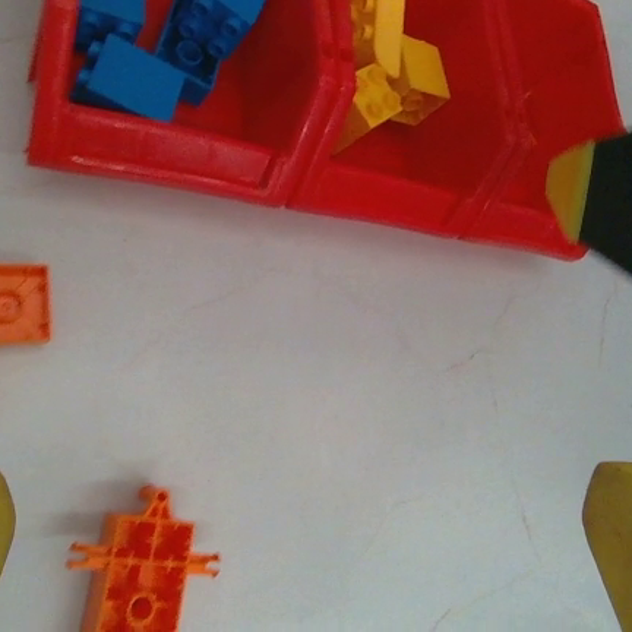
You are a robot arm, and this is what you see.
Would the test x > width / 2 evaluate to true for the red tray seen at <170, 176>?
No.
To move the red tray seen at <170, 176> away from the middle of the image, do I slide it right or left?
Left.
